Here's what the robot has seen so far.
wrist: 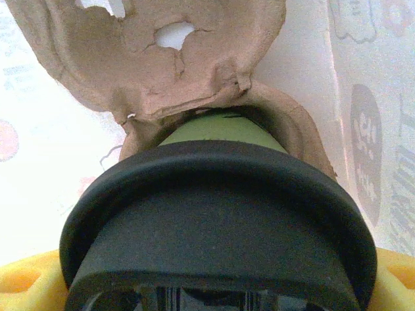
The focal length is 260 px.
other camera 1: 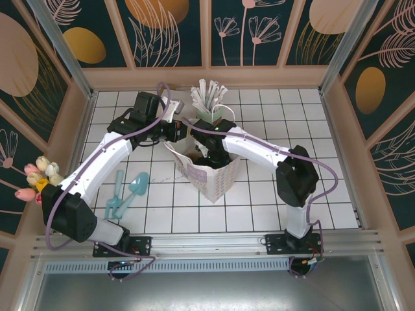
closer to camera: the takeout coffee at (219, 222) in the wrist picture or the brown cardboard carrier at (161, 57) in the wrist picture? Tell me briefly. Closer: the takeout coffee
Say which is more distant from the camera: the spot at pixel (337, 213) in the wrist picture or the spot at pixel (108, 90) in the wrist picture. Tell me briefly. The spot at pixel (108, 90) in the wrist picture.
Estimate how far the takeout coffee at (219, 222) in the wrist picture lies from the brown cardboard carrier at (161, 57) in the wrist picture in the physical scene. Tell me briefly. ~11.3 cm
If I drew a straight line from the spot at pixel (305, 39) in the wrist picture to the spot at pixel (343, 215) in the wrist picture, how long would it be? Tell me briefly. Just about 10.6 cm.
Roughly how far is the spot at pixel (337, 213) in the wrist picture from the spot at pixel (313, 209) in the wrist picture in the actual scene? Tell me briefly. 0.6 cm or so.
